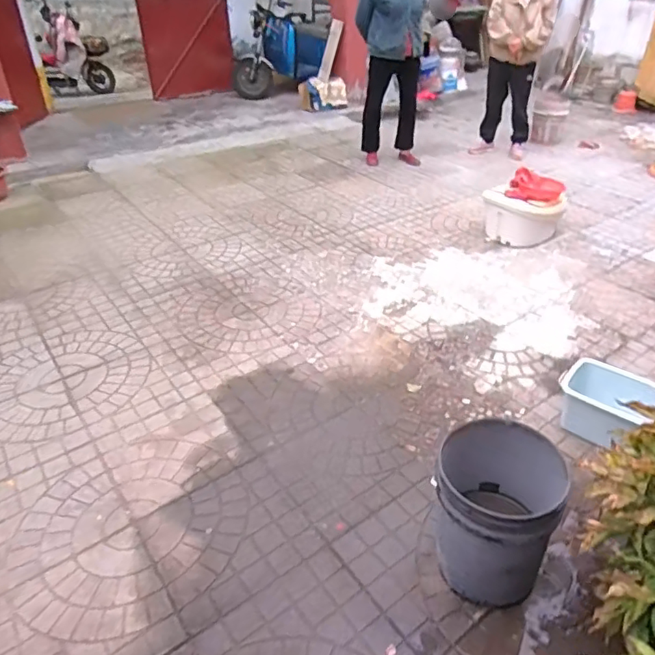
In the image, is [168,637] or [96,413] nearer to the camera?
[168,637]

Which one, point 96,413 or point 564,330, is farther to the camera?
point 564,330

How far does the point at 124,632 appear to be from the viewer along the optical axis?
1.360 m

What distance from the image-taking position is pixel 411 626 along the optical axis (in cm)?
131.0

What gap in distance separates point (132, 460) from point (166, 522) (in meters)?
0.280

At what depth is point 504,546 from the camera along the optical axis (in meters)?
1.162

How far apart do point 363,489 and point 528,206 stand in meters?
1.819

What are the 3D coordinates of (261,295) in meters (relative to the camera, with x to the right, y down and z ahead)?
(-0.295, -0.155, 2.547)

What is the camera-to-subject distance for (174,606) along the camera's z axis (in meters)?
1.403

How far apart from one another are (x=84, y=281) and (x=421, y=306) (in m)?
1.628

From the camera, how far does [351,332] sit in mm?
2297

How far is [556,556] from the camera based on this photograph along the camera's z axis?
1.389 metres

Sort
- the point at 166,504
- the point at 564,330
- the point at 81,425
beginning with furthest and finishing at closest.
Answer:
the point at 564,330 → the point at 81,425 → the point at 166,504

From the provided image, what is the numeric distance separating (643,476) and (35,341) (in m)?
2.222

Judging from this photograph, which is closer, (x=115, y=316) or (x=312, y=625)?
(x=312, y=625)

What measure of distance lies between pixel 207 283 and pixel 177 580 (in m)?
1.444

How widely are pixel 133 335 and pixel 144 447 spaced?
25.78 inches

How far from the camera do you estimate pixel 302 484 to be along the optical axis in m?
1.661

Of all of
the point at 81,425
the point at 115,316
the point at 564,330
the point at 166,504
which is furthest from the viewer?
the point at 115,316

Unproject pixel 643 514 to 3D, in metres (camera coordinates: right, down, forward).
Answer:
(0.635, 0.373, 1.057)

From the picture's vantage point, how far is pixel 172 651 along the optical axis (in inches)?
51.94

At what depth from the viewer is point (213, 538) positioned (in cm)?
154.4

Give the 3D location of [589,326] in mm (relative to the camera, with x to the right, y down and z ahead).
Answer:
(1117, -5, 2211)
